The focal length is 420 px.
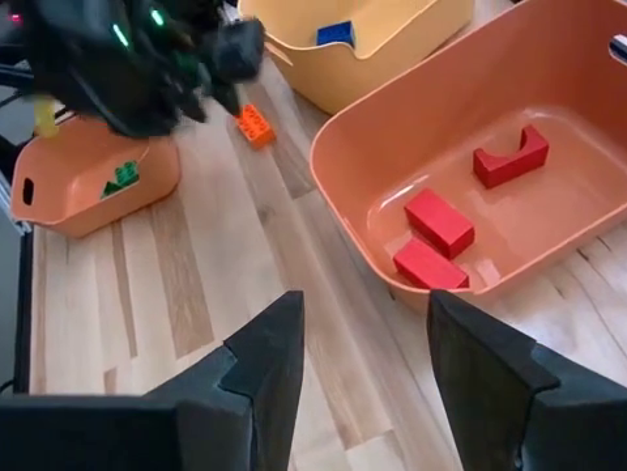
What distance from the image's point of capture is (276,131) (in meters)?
0.55

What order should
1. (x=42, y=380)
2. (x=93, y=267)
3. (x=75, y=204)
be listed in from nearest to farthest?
(x=42, y=380) → (x=93, y=267) → (x=75, y=204)

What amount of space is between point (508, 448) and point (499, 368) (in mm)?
13

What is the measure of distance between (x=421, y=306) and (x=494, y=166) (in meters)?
0.16

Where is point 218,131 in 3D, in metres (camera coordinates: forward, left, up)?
(0.589, 0.131, 0.144)

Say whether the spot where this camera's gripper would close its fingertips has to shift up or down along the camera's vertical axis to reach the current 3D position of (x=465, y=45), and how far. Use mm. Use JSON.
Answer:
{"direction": "up", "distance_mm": 185}

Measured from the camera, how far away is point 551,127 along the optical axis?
42.0cm

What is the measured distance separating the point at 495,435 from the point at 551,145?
413mm

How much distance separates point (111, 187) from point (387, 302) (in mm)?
401

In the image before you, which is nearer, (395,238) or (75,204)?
(395,238)

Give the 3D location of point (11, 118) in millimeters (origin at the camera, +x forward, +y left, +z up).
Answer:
(2159, 1542, 597)

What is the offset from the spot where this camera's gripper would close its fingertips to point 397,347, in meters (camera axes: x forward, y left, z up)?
(0.262, -0.062, -0.079)

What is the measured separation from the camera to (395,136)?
40.0cm

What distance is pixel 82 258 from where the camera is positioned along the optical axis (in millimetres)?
555

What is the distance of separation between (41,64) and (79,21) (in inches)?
1.56

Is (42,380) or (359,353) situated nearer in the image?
(359,353)

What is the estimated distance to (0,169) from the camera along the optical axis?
24.48 inches

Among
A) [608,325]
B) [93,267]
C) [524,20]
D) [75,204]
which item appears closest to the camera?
[608,325]

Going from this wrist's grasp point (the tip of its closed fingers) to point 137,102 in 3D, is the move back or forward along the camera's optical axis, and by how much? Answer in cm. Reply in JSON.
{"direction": "forward", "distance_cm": 19.0}

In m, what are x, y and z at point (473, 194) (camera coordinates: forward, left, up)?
(0.414, -0.158, 0.041)

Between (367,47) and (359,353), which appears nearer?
(359,353)

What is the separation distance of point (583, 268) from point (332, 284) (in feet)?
0.73

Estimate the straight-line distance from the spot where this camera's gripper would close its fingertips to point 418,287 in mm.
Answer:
280

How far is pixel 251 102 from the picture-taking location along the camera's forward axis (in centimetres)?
59.6

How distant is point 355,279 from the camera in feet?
1.36

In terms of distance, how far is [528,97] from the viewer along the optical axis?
423 mm

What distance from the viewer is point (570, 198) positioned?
1.247ft
